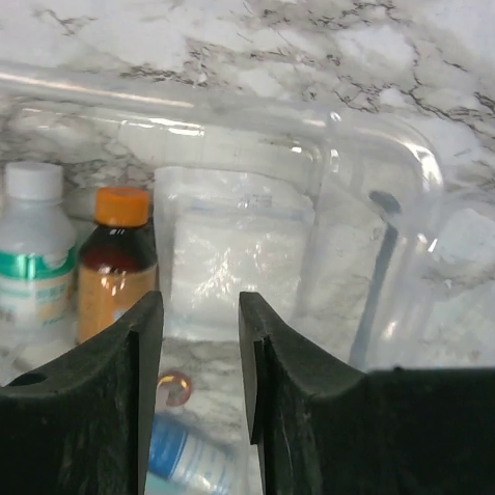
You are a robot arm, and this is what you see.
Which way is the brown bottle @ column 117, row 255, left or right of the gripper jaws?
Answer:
left
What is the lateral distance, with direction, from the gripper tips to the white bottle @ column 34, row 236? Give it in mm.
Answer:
left by 90 millimeters
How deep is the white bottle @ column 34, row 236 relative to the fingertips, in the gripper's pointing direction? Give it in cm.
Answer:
6.3 centimeters
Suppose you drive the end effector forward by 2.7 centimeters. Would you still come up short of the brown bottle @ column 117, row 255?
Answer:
yes
